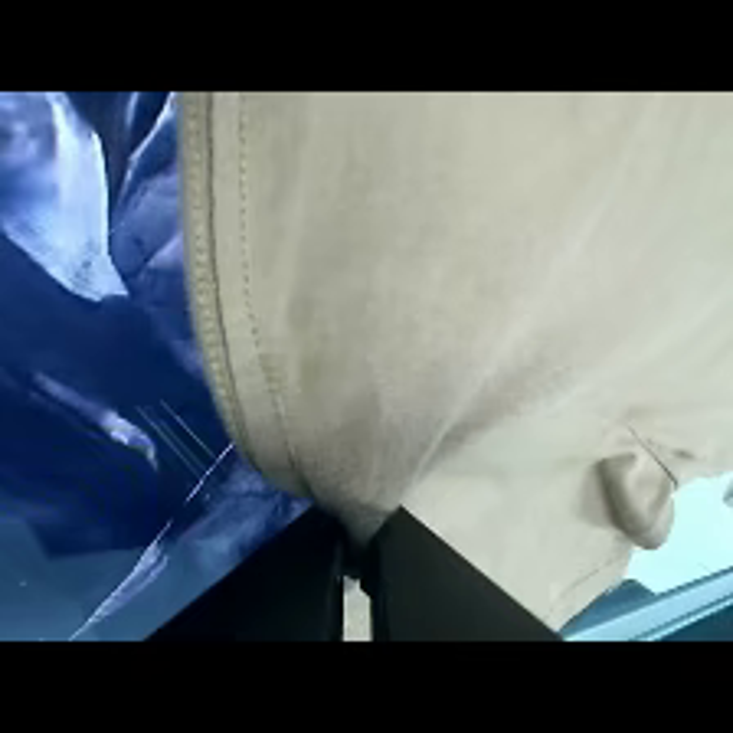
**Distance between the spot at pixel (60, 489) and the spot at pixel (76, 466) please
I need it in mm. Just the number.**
6

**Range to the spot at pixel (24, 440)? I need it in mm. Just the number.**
163

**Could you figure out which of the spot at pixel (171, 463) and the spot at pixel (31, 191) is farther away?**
spot at pixel (171, 463)

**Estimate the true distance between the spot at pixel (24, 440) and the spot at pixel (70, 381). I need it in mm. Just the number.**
16

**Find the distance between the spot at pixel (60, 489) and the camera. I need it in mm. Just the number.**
174

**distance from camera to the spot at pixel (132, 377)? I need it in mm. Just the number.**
172

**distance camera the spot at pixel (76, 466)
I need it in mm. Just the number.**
174

